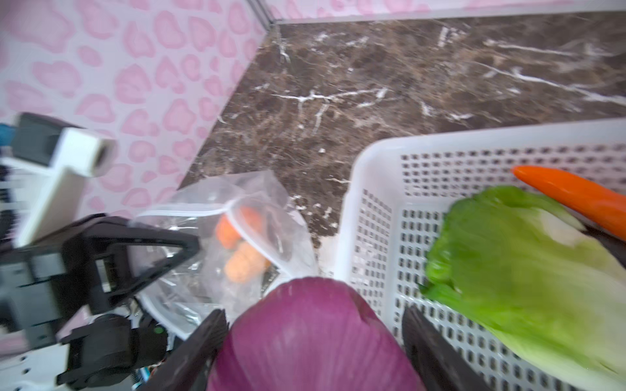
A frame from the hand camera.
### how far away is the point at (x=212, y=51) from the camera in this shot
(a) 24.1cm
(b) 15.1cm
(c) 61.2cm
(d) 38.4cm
(c) 61.2cm

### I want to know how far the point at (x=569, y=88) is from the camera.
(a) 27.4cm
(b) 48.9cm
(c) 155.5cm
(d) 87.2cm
(a) 27.4cm

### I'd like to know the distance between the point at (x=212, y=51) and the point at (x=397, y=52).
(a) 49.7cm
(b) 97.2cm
(a) 49.7cm

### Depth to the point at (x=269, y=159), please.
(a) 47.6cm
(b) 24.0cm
(a) 47.6cm

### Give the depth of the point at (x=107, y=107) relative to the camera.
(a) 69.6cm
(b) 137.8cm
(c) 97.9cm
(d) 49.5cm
(d) 49.5cm

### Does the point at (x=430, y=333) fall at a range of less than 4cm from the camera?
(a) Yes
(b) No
(b) No

